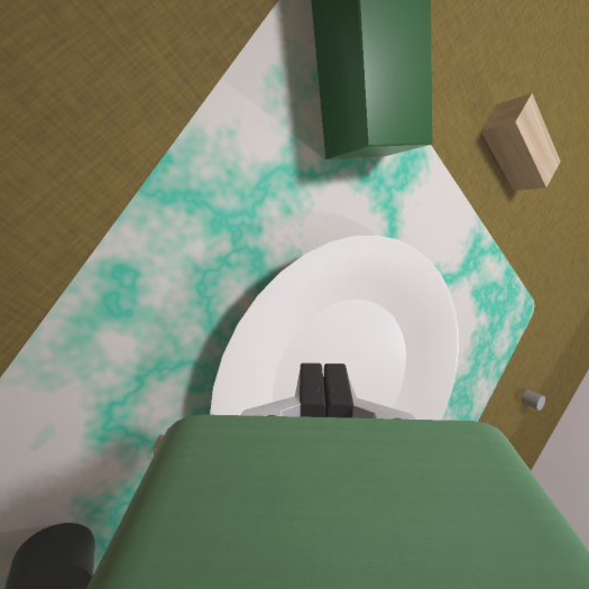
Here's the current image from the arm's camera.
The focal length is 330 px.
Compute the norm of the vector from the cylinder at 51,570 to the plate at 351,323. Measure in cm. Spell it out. twenty-three centimetres
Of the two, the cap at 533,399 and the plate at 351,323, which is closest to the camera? the plate
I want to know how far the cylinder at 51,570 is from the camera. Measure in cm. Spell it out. seventeen centimetres
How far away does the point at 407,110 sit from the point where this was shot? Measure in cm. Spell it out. twenty-one centimetres
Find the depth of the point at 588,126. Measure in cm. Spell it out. forty centimetres
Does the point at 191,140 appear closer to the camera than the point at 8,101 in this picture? nope
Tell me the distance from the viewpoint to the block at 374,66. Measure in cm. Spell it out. nineteen centimetres
